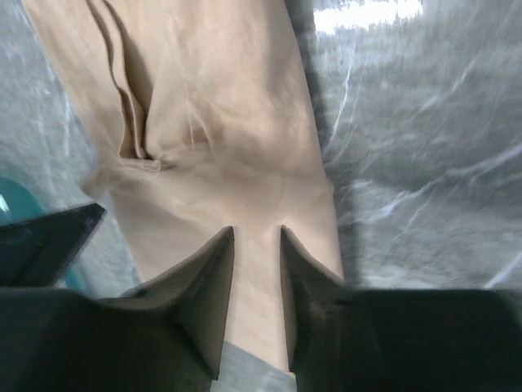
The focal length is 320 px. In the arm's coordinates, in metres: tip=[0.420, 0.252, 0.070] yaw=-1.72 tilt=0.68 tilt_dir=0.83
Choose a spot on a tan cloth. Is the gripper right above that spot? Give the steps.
Tan cloth: pixel (188, 91)
Going straight down, the gripper lands at: (304, 193)
Error right in the image: about -0.067 m
Error up in the image: about 0.052 m
Image right, in the arm's axes = (cos(yaw), sin(yaw)) = (cos(-1.72), sin(-1.72)) = (-0.149, -0.989)
Image up, in the arm's axes = (-sin(yaw), cos(yaw)) = (0.989, -0.149)
Move = error right * image right + error up * image up = -0.067 * (-0.149, -0.989) + 0.052 * (0.989, -0.149) = (0.061, 0.059) m
Goal = tip + move = (0.420, 0.252) + (0.061, 0.059) = (0.481, 0.311) m
Distance to move = sqrt(0.061^2 + 0.059^2) = 0.085 m
Lined up (within 0.02 m)? 0.085 >= 0.02, so no
